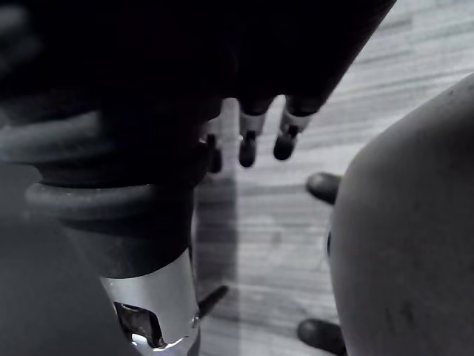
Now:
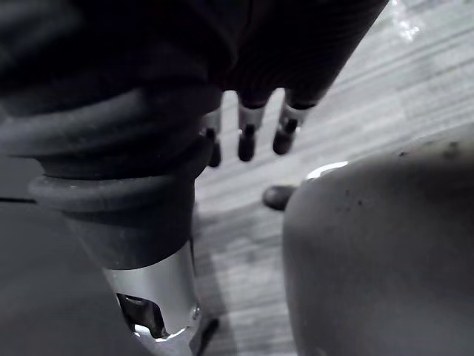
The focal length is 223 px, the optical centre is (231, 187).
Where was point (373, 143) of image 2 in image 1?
hidden
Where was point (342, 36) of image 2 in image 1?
on the gripper
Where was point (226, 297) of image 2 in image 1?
[241, 267]
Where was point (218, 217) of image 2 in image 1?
[254, 190]
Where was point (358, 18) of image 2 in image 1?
on the gripper
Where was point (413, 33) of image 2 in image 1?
out of view
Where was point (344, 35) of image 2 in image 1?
on the gripper
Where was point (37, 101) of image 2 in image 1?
on the gripper
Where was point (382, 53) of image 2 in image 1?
out of view
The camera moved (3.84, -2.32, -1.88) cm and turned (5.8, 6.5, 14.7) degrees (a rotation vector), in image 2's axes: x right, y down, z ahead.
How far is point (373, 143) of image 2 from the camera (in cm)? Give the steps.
In image 1: hidden, so can't triangulate
Estimated depth: about 52.2 cm
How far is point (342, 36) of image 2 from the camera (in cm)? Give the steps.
In image 1: it moves with the camera, so can't triangulate
Estimated depth: about 7.4 cm
